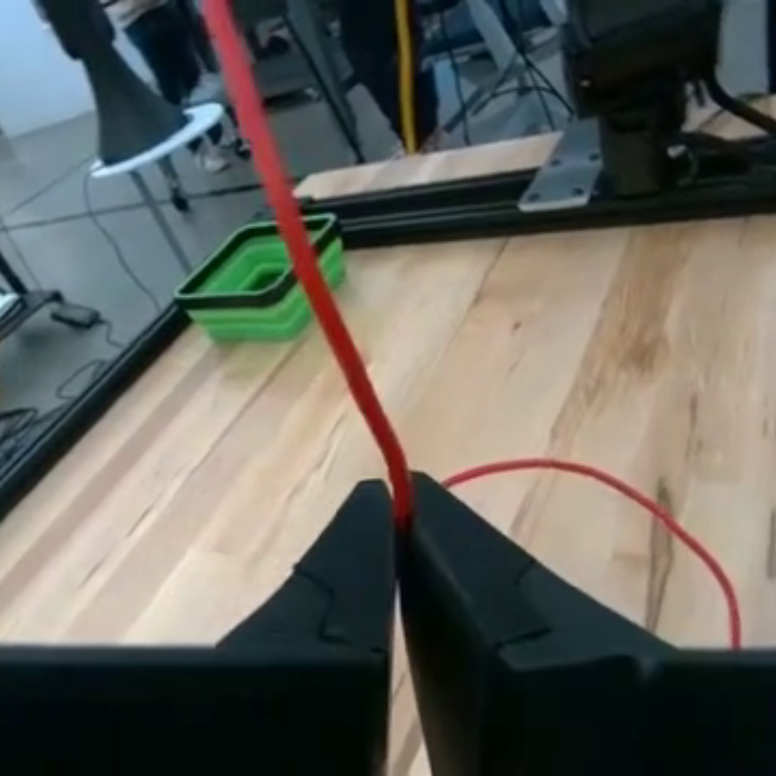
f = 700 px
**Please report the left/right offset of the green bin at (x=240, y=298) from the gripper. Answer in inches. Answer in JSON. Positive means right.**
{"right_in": -3.0}

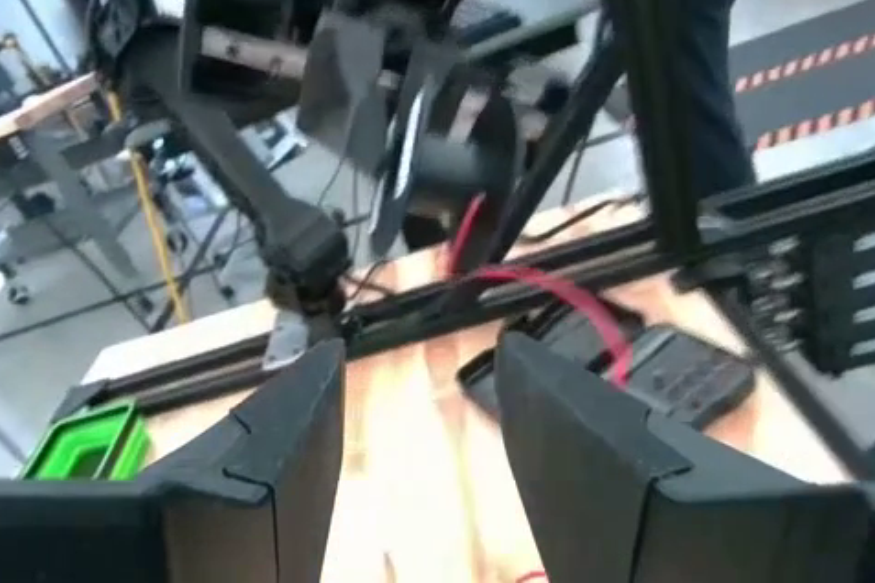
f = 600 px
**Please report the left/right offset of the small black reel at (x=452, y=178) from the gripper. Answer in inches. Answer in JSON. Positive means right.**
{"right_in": 0.6}

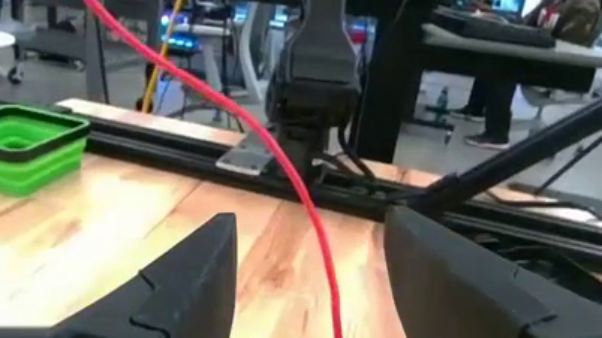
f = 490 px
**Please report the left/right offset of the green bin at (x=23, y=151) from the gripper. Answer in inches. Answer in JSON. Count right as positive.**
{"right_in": -9.1}

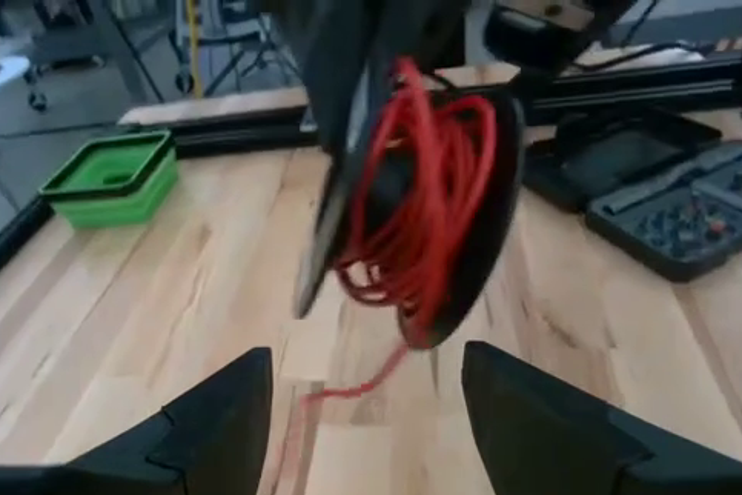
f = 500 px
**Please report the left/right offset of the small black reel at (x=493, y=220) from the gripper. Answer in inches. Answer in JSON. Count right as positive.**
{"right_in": 0.9}

